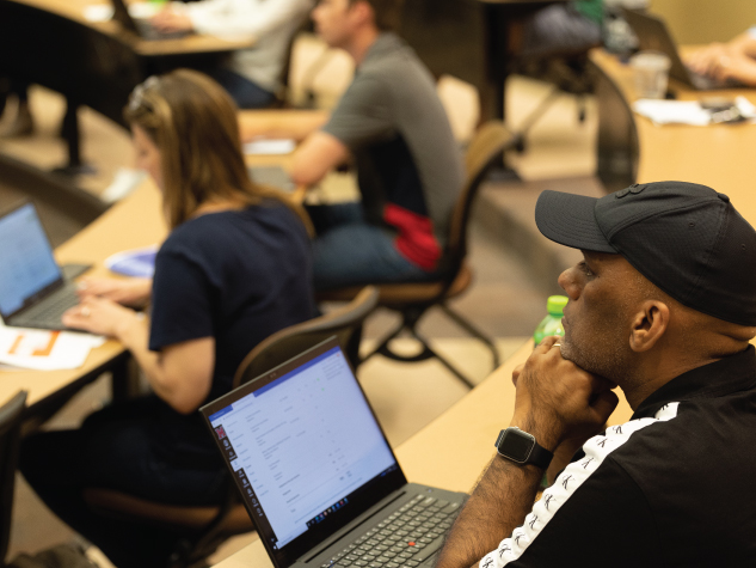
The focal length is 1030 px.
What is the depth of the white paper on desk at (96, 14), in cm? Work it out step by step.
Edge pixels: (82, 13), (113, 13)
Physical size ≈ 14.4 cm
Size in pixels = 113 - 82 = 31 px
Distance = focal length * physical size / size in pixels = 1030 * 14.4 / 31 = 478.5 cm
